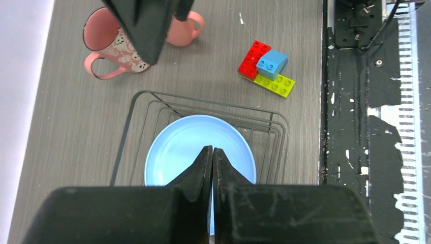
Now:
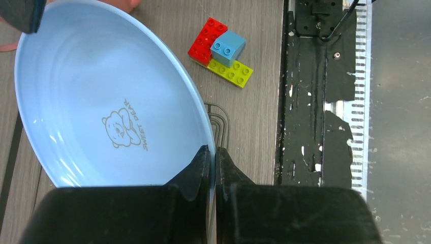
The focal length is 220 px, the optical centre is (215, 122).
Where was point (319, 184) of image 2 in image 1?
[366, 187]
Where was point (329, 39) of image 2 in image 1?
[368, 48]
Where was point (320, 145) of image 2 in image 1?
[366, 149]
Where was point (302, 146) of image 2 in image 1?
[347, 150]
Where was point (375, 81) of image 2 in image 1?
[425, 84]
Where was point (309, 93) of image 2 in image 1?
[351, 100]
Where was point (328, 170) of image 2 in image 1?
[375, 173]
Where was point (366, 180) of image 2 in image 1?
[421, 184]
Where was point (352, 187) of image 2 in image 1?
[405, 192]
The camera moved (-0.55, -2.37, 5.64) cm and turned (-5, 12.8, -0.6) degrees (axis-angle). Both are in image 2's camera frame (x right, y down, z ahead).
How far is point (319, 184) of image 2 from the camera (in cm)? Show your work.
In image 1: (366, 187)
Lens distortion: small
With the camera's turn undone = (366, 187) rotated by (5, -12.8, 0.6) degrees = (300, 162)
Disparity in y = 162 − 184 = -22 px
Pixels from centre = 162 − 122 = 40 px
Depth = (focal length × move down − pixels from centre × move ahead) ÷ disparity = (220 × (-2.37) − 40 × 5.64) ÷ (-22) = (-521.4 − 225.6) ÷ (-22) = -747 ÷ (-22) = 34.0 cm
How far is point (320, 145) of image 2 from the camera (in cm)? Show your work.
In image 1: (366, 149)
Lens distortion: small
With the camera's turn undone = (366, 149) rotated by (5, -12.8, 0.6) degrees = (302, 129)
Disparity in x = 302 − 320 = -18 px
Pixels from centre = 302 − 215 = 87 px
Depth = (focal length × move right − pixels from centre × move ahead) ÷ disparity = (220 × (-0.55) − 87 × 5.64) ÷ (-18) = (-121 − 490.68) ÷ (-18) = -611.68 ÷ (-18) = 34.0 cm
